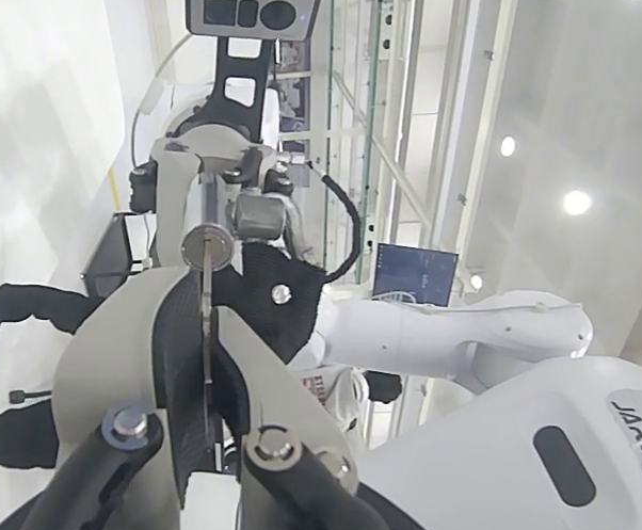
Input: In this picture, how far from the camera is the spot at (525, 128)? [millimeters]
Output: 5298 mm.
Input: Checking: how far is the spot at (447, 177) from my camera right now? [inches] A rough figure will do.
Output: 216 in.
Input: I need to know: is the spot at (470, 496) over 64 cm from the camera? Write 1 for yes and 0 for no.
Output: 0
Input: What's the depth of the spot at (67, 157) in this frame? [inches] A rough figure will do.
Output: 18 in.
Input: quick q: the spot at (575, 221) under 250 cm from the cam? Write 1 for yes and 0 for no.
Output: 0
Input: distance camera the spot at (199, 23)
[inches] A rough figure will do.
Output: 10 in.
